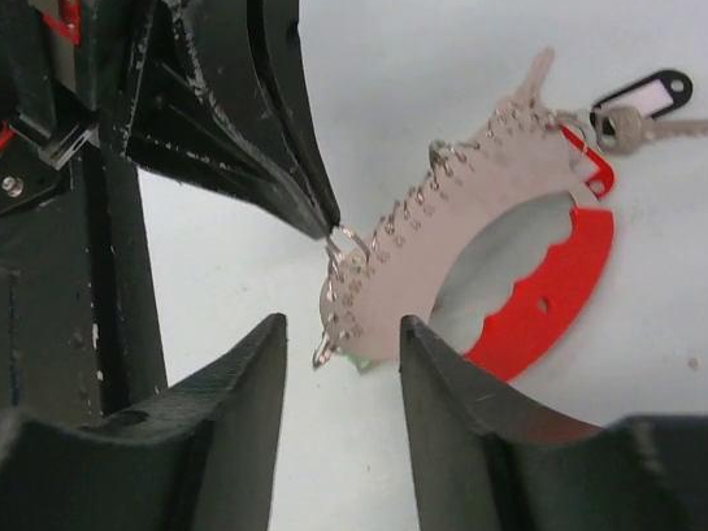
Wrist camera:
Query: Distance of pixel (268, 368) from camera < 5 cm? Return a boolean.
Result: False
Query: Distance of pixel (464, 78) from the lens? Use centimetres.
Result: 28.7 cm.
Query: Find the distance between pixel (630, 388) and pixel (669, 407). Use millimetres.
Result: 16 mm.
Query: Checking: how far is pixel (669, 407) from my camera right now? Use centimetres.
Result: 21.1 cm.
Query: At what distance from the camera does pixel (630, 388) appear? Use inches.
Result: 8.6 in.
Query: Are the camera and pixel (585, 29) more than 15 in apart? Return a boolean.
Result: False
